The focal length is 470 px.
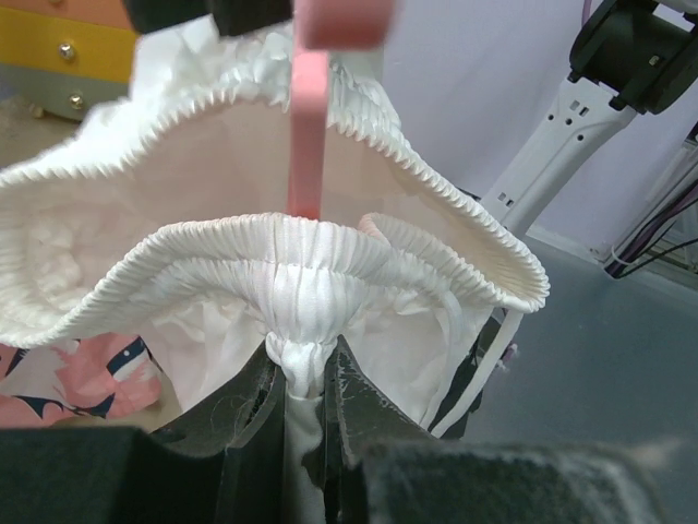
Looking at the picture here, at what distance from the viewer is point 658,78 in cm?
39.4

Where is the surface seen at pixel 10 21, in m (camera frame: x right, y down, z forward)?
(-0.455, -0.322, 0.611)

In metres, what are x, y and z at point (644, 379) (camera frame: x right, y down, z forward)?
(0.404, 0.161, 0.649)

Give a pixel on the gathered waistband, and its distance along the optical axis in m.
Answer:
(225, 246), 0.113 m

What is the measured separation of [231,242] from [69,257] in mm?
83

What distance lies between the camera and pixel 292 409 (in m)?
0.104

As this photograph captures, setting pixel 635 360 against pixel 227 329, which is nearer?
pixel 227 329

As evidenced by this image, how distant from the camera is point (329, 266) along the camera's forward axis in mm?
111

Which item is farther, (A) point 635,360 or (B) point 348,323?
(A) point 635,360

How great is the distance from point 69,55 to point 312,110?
2.374ft

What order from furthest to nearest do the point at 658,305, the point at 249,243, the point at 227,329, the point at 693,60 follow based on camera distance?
the point at 658,305
the point at 693,60
the point at 227,329
the point at 249,243

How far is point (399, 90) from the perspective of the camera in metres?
0.774

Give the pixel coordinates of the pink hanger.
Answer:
(307, 131)

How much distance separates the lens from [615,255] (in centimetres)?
78.3

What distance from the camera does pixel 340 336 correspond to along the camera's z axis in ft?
0.408

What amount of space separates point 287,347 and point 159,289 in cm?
4.4

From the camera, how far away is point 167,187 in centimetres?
14.4

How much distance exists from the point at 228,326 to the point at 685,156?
2.526 feet

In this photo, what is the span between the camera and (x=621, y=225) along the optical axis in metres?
0.787
